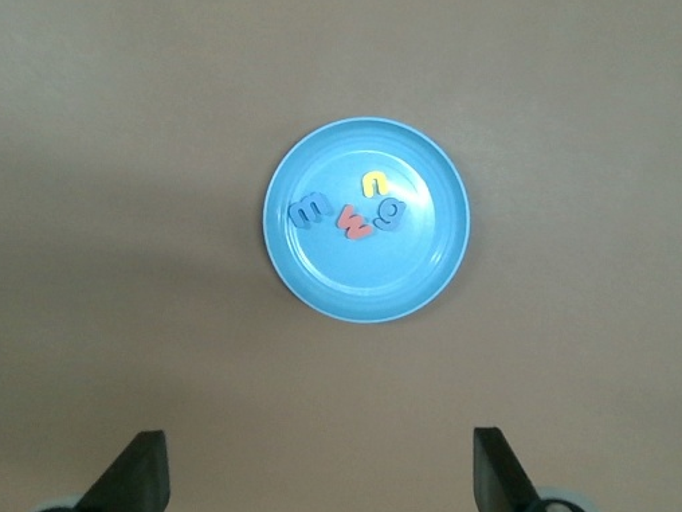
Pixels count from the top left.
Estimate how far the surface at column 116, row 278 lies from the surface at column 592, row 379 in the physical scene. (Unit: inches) Approximately 19.8 inches.
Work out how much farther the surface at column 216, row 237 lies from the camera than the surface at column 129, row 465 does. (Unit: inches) Approximately 15.7 inches.
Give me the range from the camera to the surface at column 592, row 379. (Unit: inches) Approximately 20.8 inches.
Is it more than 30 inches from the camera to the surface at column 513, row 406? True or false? False.
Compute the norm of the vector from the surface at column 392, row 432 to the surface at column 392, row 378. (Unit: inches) Approximately 2.3 inches.
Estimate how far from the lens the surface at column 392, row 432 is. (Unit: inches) Approximately 21.5 inches.
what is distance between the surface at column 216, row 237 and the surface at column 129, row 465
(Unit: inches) Approximately 16.2 inches.
